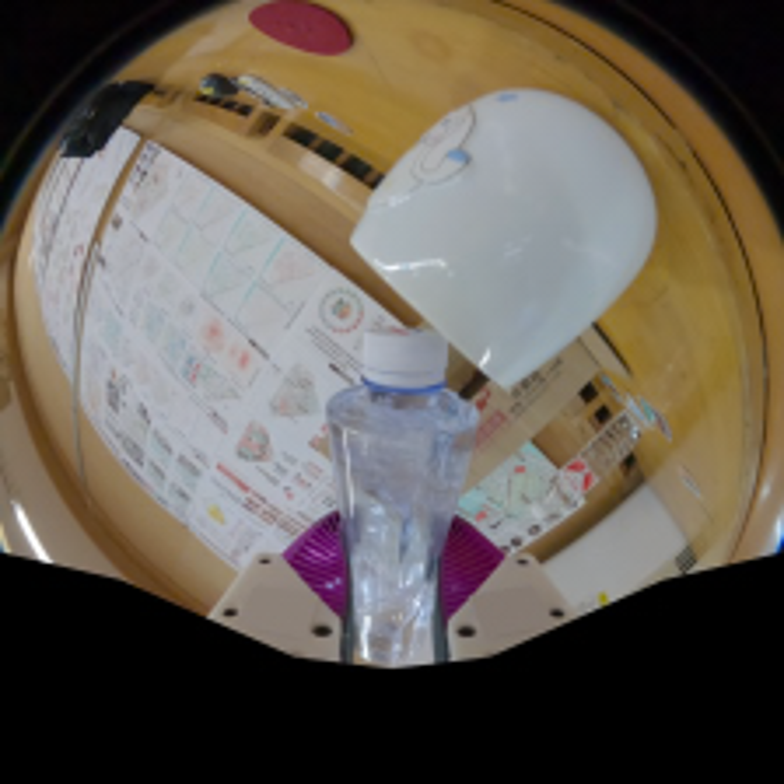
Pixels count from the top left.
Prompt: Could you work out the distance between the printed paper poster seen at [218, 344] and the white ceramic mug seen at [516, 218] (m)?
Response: It's about 0.708 m.

